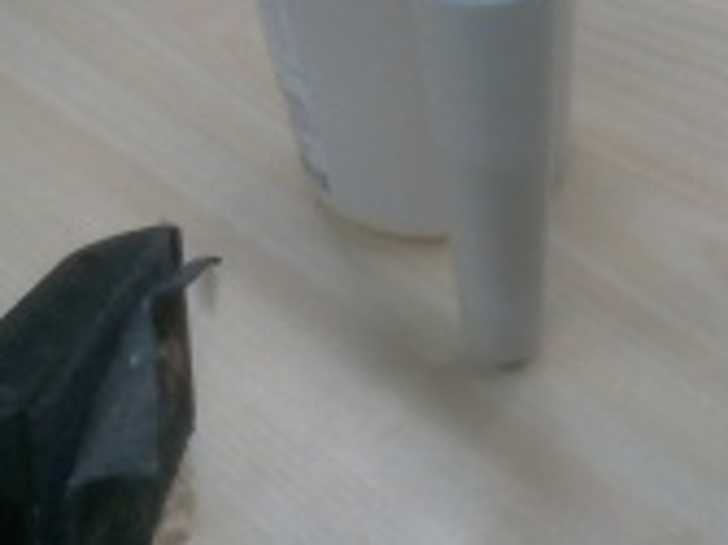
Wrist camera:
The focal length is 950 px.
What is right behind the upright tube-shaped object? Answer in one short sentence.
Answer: A pale, rounded container is right behind it.
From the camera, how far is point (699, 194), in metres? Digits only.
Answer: 0.230
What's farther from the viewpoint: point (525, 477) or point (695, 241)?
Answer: point (695, 241)
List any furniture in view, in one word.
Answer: Table
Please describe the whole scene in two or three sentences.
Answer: A blurry close-up shows a light wood-grain tabletop with a pale, rounded container and a white tube-shaped object standing near the top. A dark, angular gripper finger with a torn-looking strip comes in from the lower left.
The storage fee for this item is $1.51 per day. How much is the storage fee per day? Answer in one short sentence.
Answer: The storage fee is $1.51 per day.
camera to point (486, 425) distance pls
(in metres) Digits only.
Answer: 0.197
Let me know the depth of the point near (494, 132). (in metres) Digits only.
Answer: 0.146
